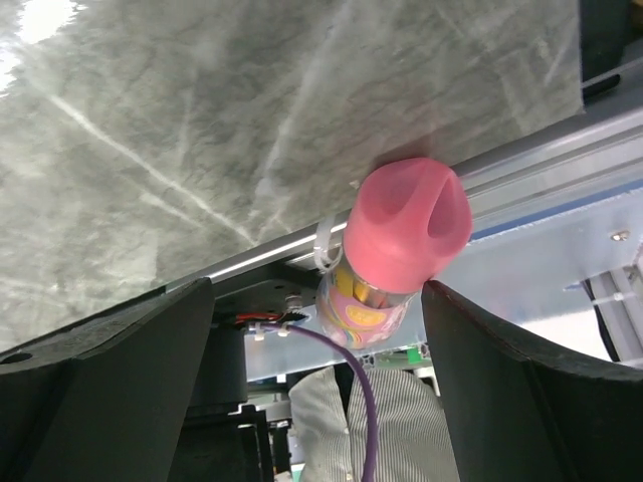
Which one's nearer, point column 333, row 252 or the pink-capped stick at column 407, row 226?
a: point column 333, row 252
b: the pink-capped stick at column 407, row 226
Answer:
b
Tell me how far into the scene point column 402, row 80 sits, measured from the camera.
a: 0.038 m
b: 0.065 m
c: 0.111 m
d: 0.022 m
Answer:
c
Kindly provide the distance between the pink-capped stick at column 407, row 226 and point column 134, row 55.
a: 0.052 m
b: 0.093 m
Answer:
b
Compared to point column 134, row 55, how much farther from the lens is point column 484, row 198?
a: 0.194 m
b: 0.133 m
c: 0.284 m
d: 0.091 m
Answer:
d
Looking at this photo, what's the depth of point column 59, row 204?
a: 0.038 m
b: 0.074 m
c: 0.143 m
Answer:
c
Estimate how far from the lens point column 475, row 82 is.
a: 0.029 m
b: 0.116 m
c: 0.073 m
d: 0.046 m
Answer:
b
How far does point column 541, row 413 lie from the point of view of this shot?
a: 0.278 m
b: 0.031 m
c: 0.064 m
d: 0.133 m
Answer:
c
